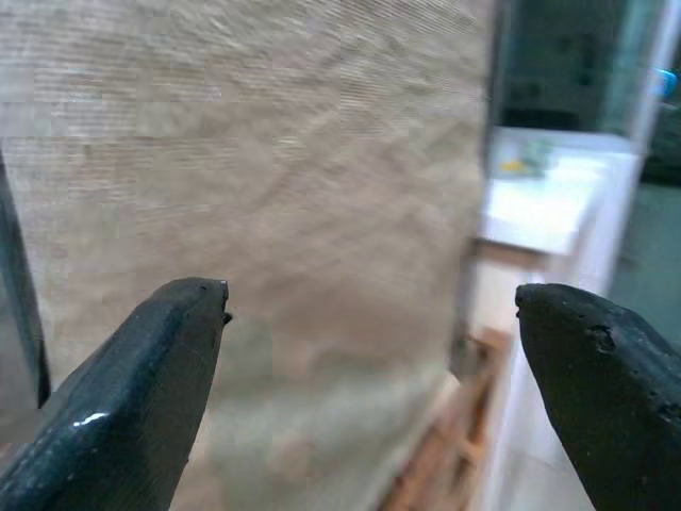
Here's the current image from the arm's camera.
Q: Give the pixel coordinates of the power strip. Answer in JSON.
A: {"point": null}
Q: depth of the surface at [271, 135]
[millimetres] Answer in JSON.
A: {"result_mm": 152}
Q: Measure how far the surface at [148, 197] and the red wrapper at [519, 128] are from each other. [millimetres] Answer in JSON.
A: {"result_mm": null}
Q: Farther one, the surface at [359, 167] or the surface at [609, 139]? Answer in JSON.
A: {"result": "surface at [609, 139]"}
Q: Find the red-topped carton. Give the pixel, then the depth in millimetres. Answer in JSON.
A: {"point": null, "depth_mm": null}
